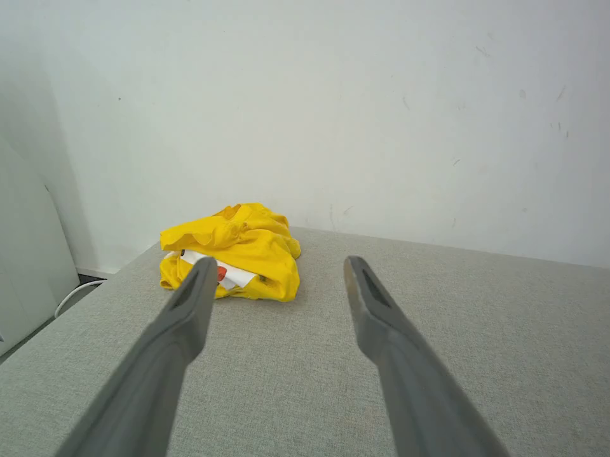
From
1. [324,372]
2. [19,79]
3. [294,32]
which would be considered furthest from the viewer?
[19,79]

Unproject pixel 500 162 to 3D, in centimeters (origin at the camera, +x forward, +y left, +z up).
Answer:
(60.8, -37.6, 12.8)

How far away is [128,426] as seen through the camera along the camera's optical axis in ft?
0.168

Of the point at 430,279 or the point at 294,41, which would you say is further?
the point at 294,41

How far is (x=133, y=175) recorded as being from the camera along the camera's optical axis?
79.2 cm

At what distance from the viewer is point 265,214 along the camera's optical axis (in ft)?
1.369

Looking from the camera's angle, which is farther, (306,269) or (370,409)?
(306,269)

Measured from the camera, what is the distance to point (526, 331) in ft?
1.086

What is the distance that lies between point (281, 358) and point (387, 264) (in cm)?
22.3

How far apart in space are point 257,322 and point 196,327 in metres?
0.265

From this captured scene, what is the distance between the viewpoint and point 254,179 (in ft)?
2.390

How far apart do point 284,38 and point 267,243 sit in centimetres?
45.3

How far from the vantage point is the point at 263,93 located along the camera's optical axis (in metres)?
0.642

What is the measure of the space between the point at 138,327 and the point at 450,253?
44.9 cm

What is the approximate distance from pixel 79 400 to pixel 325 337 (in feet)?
0.733

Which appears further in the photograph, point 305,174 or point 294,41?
point 305,174

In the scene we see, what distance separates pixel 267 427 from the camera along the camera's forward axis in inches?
9.48

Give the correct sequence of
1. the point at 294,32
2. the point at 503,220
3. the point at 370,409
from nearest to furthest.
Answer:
the point at 370,409 → the point at 294,32 → the point at 503,220

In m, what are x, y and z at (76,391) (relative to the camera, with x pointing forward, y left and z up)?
(0.264, 0.201, -0.144)

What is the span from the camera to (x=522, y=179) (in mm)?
614

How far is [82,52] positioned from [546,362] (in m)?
0.992

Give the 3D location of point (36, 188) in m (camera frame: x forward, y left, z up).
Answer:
(0.777, 0.708, 0.104)

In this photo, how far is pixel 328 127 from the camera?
2.119 ft
